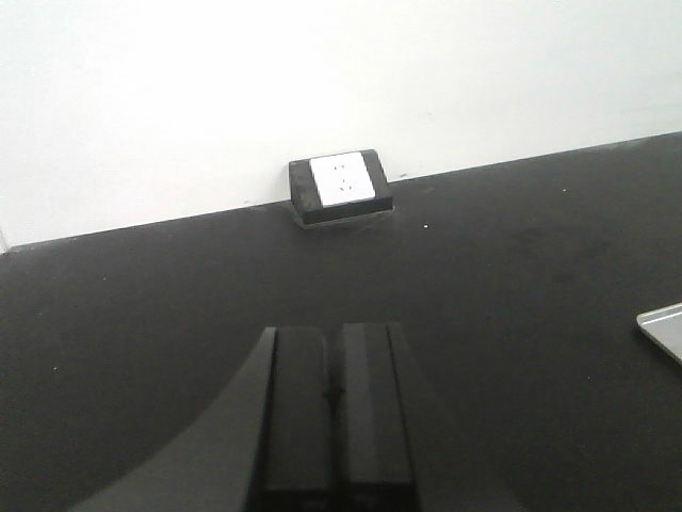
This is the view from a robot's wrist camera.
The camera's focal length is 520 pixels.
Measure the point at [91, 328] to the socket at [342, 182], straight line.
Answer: 40.5 centimeters
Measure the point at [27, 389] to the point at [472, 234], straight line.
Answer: 58.3 centimeters
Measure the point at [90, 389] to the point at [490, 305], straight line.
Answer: 44.8 centimeters
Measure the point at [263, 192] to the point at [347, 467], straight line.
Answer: 78.4 centimeters
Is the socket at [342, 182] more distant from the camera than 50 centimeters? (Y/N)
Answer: Y
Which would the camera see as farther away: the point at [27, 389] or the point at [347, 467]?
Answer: The point at [27, 389]
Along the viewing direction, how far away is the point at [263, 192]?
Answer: 84.9 centimeters
